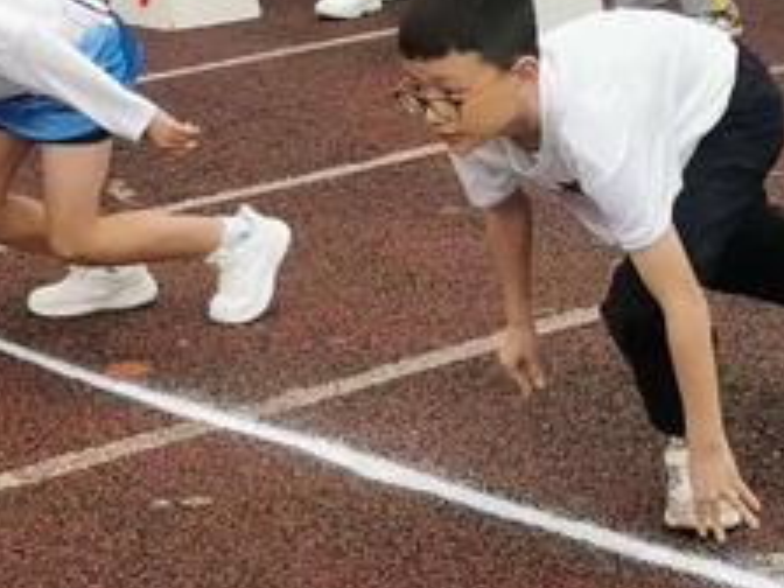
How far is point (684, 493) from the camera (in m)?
4.500
